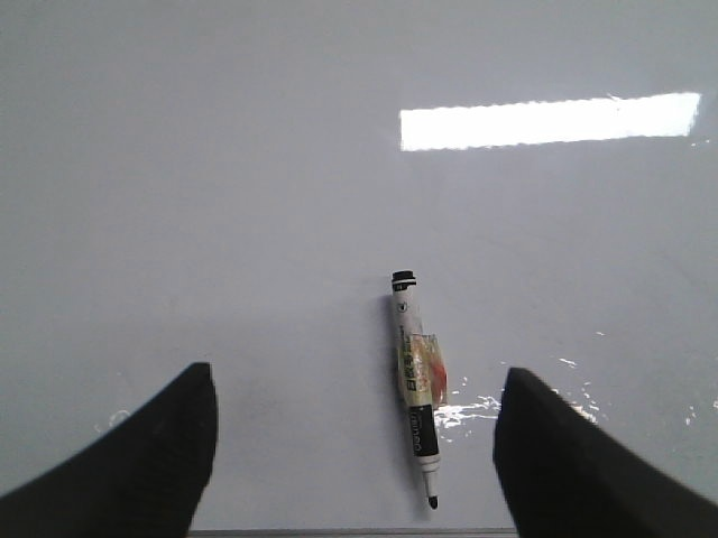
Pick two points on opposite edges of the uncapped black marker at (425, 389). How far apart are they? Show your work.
Actual size ≈ 3.1 cm
Endpoints: (398, 391), (446, 388)
Apparent size = sqrt((446 - 398)^2 + (391 - 388)^2) = 48 px
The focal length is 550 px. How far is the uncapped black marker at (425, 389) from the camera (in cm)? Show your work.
Distance from the camera = focal length * actual size / apparent size = 550 * 3.1 / 48 = 35.5 cm
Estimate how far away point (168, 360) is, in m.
0.360
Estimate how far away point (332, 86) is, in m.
0.401
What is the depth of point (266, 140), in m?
0.393
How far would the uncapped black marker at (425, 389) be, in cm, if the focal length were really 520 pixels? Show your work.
Distance from the camera = focal length * actual size / apparent size = 520 * 3.1 / 48 = 33.6 cm
